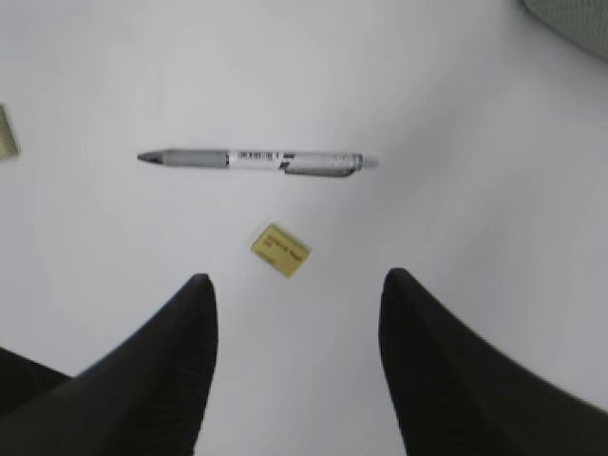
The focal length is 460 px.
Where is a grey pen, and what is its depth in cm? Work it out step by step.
Pixel: (257, 160)
Edges: (139, 160), (377, 165)
Apparent size = √((377 - 139)² + (165 - 160)²) = 238 px
Physical size ≈ 14.8 cm
Depth = focal length × physical size / apparent size = 460 × 14.8 / 238 = 28.6 cm
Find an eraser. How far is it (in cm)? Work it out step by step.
Pixel: (282, 251)
Edges: (259, 234), (301, 265)
Apparent size = √((301 - 259)² + (265 - 234)²) = 52 px
Physical size ≈ 3.4 cm
Depth = focal length × physical size / apparent size = 460 × 3.4 / 52 = 30.1 cm
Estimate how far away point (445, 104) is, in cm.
29.1
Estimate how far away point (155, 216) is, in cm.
29.8
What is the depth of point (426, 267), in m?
0.320
